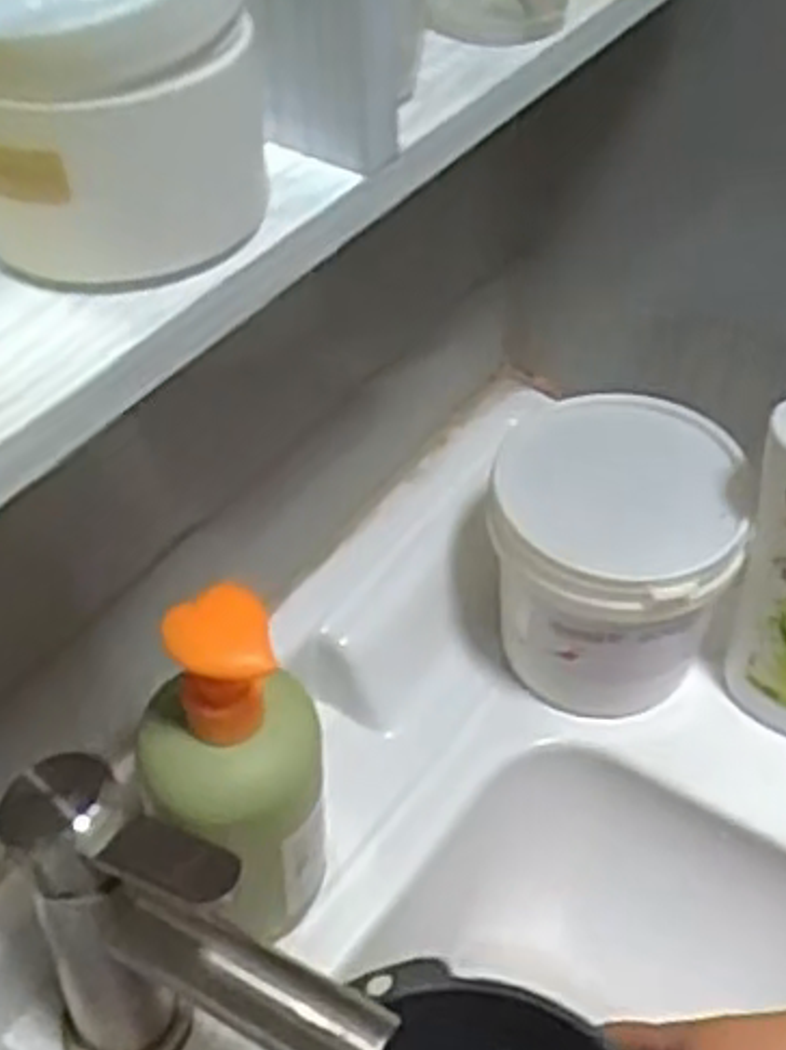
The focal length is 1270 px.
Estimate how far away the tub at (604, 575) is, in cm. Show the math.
Endpoints: (619, 392), (619, 716)
Real span ≈ 16.5 cm
Span in the image = 716 − 392 = 324 px
Distance from the camera = focal length × real span ÷ span in the image = 1270 × 16.5 ÷ 324 = 64.7 cm
